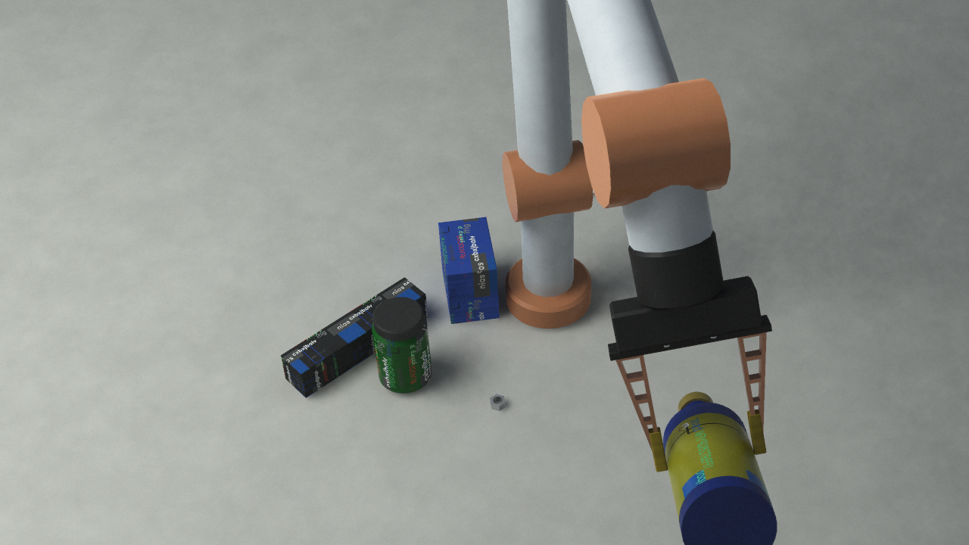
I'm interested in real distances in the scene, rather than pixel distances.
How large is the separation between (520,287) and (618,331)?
0.636m

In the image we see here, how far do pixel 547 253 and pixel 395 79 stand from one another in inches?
20.95

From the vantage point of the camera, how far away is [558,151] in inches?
57.96

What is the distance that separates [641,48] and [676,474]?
1.004 ft

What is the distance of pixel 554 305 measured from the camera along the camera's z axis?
5.249ft

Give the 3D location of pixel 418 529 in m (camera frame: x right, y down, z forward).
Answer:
(-0.068, 0.266, 1.427)

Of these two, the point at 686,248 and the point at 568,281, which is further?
the point at 568,281

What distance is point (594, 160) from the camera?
3.157ft

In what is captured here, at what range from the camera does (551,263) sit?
157.2 cm

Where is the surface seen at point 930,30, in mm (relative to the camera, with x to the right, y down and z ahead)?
(651, -353, 2014)

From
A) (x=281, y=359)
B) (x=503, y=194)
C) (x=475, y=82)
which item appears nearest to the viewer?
(x=281, y=359)

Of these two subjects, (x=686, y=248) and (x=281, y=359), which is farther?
(x=281, y=359)

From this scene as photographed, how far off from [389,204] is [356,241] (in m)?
0.079

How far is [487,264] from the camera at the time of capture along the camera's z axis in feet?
5.199

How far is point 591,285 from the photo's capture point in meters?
1.670

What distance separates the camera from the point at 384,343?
59.12 inches

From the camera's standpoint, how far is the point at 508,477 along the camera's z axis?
4.824 feet
